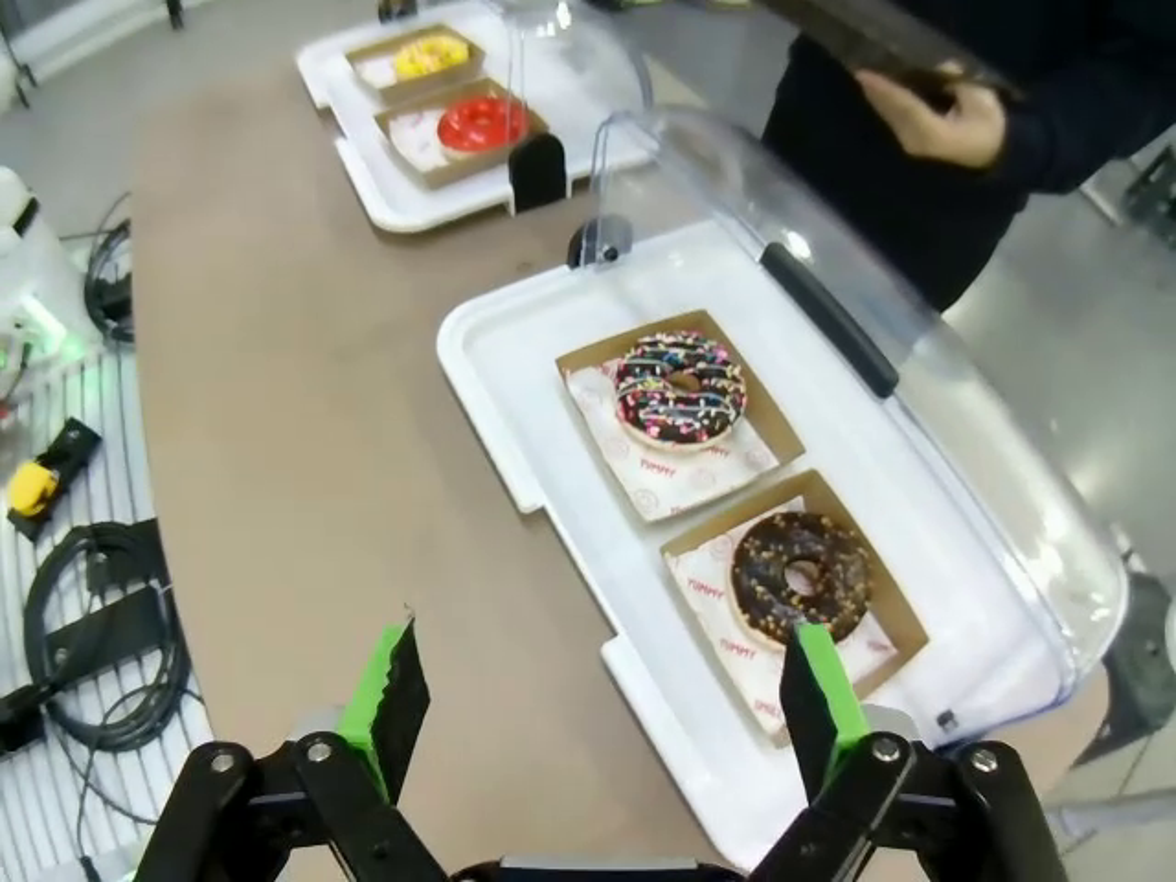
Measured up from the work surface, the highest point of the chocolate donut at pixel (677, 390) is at 0.043 m.
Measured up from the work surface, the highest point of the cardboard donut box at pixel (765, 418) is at 0.029 m.
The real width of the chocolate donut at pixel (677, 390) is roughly 0.090 m.
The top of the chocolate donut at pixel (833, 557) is 0.041 m above the work surface.
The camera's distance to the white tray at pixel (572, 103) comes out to 0.676 m.
